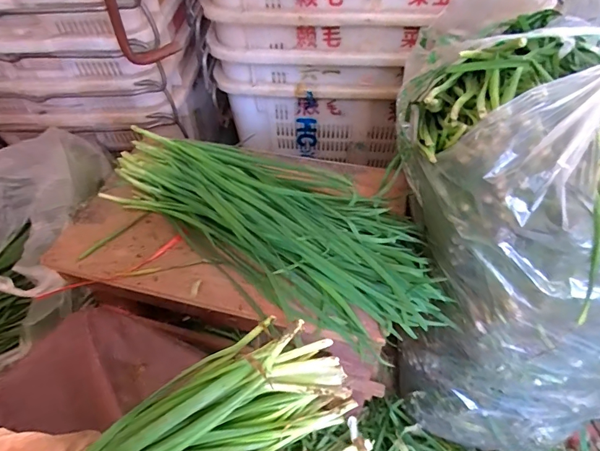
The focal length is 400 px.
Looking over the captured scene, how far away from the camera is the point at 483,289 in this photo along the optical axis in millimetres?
441

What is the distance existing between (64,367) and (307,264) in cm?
29.7

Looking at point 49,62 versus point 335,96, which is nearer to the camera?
point 49,62

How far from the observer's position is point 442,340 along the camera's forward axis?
55.4 cm

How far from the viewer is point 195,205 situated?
0.572m

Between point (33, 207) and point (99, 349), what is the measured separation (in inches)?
12.67

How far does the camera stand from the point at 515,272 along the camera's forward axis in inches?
15.32

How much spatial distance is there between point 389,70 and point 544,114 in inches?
19.98

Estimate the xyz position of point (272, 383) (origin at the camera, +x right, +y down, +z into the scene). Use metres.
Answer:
(-0.019, 0.106, 0.273)

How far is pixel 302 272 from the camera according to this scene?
534 millimetres

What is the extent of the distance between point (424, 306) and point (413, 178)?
165mm

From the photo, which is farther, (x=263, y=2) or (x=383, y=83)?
(x=383, y=83)

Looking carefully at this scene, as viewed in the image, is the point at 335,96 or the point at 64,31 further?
the point at 335,96

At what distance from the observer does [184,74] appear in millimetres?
913

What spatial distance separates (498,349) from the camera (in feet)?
1.506

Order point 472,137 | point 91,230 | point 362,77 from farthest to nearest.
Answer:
point 362,77, point 91,230, point 472,137

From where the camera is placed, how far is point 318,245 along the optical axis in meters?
0.517

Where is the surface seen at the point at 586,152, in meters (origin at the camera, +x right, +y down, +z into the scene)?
(0.246, -0.062, 0.347)

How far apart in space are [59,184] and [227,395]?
540 mm

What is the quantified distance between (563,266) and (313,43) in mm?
618

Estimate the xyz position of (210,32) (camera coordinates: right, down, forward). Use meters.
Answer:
(-0.184, -0.396, 0.830)

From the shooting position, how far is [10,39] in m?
0.684

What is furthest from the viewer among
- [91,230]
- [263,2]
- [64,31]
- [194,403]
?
[263,2]
